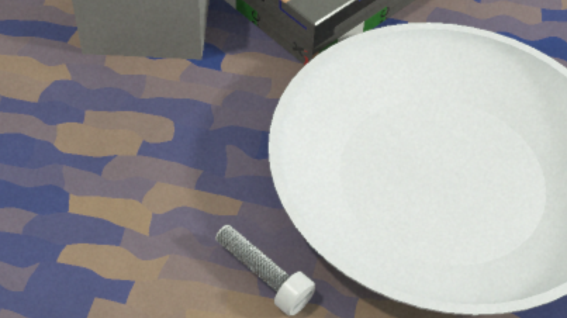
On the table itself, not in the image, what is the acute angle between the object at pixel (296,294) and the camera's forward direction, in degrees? 50
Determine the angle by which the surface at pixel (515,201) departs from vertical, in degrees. 90
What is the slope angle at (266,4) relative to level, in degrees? 90
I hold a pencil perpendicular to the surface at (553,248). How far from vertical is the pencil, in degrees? 25
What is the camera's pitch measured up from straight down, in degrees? 37
